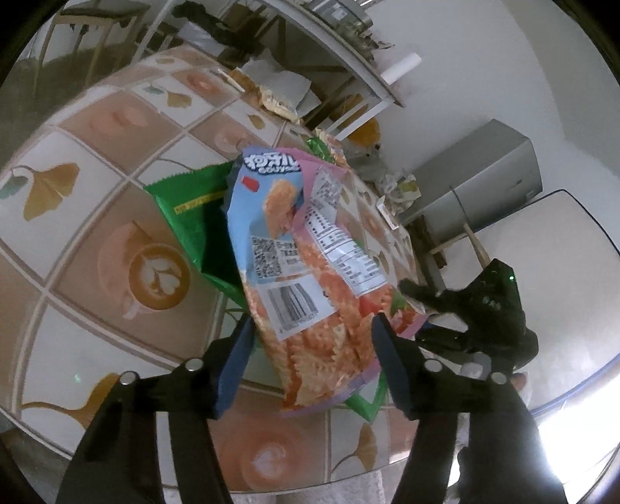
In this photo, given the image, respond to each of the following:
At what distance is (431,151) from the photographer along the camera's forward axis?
189.8cm

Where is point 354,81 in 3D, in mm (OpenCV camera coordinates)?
(326, -1312, 1367)

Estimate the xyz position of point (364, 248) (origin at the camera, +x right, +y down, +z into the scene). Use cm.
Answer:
(8.5, -1.9, 36.4)

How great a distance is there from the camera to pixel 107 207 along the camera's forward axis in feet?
0.349

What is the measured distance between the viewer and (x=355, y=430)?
0.167m

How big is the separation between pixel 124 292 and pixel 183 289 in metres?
0.037

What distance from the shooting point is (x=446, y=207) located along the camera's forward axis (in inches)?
65.24

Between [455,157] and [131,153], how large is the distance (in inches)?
88.81

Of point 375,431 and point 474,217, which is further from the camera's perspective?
point 474,217

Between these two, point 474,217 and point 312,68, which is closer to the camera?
point 312,68

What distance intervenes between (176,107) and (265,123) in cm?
16.5

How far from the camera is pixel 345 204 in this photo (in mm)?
396

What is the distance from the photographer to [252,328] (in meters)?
0.108

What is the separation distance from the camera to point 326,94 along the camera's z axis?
1.435 m

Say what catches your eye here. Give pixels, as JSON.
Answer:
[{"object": "tablecloth", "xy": [89, 216]}, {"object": "snack bag", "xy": [305, 271]}]

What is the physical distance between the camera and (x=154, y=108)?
6.58 inches

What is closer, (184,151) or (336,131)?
(184,151)

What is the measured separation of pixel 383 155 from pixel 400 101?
1.416 metres
